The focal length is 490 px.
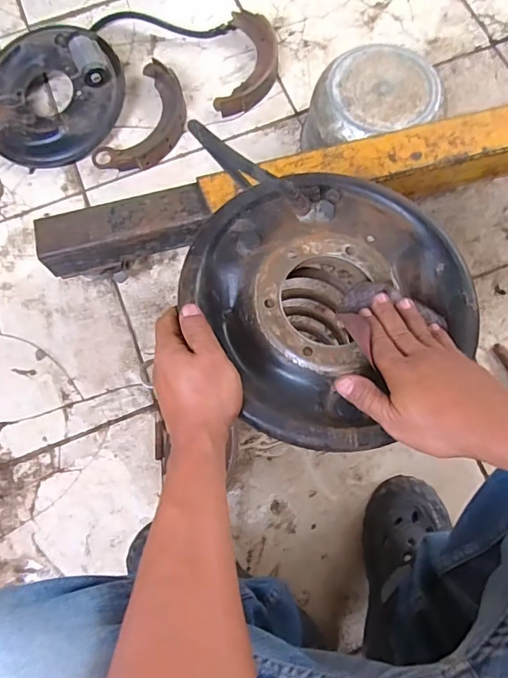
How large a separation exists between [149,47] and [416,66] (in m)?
0.50

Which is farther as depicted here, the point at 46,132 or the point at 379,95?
the point at 46,132

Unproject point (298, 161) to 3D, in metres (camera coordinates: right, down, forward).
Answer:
(0.060, -0.240, 0.659)

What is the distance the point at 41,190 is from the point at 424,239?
674mm

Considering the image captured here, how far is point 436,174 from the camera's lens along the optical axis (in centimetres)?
67.5

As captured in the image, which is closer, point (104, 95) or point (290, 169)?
point (290, 169)

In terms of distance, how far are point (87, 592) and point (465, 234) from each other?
74.3 centimetres

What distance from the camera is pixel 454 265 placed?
0.47 meters

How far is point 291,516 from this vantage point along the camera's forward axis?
0.69 m

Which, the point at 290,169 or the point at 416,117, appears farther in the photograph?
the point at 416,117

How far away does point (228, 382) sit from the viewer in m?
0.39

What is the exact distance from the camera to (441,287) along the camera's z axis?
0.47 metres

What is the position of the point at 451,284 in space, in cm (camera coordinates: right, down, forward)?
(19.0, -5.3, 46.9)

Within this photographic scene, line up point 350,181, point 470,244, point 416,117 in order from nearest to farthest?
point 350,181 → point 416,117 → point 470,244

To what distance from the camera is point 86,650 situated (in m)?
0.28

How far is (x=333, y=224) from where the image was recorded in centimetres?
48.1

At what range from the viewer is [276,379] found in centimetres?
43.6

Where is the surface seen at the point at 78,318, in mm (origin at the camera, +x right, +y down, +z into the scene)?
(-282, -33, 785)

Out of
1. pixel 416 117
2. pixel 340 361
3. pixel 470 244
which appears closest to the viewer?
pixel 340 361

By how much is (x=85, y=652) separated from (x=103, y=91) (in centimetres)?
86.1

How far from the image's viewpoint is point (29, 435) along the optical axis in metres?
0.73

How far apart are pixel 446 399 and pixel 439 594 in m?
0.28

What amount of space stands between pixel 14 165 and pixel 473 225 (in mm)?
796
